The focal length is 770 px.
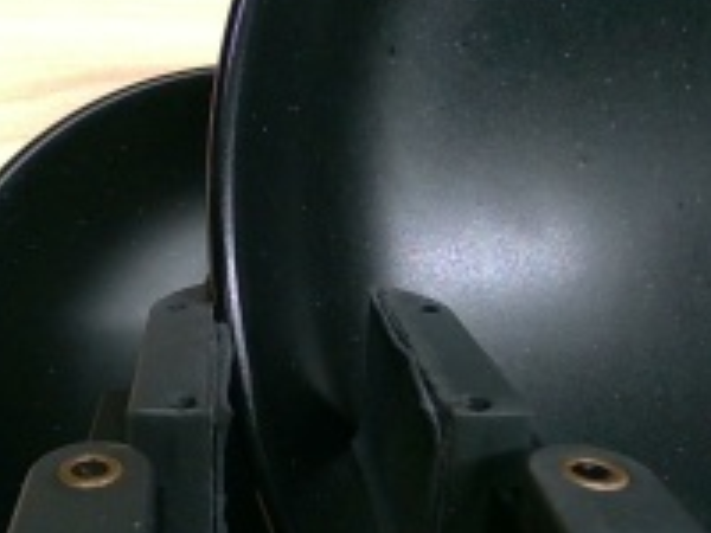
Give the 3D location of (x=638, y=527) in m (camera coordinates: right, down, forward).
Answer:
(0.022, 0.021, 0.065)

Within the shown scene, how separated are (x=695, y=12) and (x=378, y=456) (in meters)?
0.13

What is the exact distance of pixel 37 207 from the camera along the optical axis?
15.6 centimetres

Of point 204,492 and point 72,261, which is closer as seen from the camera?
point 204,492

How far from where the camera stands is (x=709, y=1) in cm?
18.2

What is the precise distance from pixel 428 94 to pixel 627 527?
0.10m

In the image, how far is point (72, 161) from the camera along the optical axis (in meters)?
0.17

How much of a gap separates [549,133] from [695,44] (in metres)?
0.04

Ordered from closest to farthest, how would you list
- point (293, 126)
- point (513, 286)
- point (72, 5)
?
point (293, 126)
point (513, 286)
point (72, 5)

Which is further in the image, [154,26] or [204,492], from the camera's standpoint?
[154,26]

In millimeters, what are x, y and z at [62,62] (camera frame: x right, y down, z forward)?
(-89, -63, 228)

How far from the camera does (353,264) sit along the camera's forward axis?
0.417 feet

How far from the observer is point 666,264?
16.9 cm

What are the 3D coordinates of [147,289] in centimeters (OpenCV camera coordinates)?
(-4.9, 0.5, 17.6)

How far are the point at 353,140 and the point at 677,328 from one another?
0.08 meters

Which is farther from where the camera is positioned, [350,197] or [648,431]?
[648,431]

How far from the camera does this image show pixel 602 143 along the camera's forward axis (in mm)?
166

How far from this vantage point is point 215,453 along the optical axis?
7.5 cm

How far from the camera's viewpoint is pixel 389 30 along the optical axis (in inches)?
5.44

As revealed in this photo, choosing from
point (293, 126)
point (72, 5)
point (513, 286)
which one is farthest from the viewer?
point (72, 5)

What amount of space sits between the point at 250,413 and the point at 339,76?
6.1 centimetres

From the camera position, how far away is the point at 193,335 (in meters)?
0.09

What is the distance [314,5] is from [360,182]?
2.9 centimetres
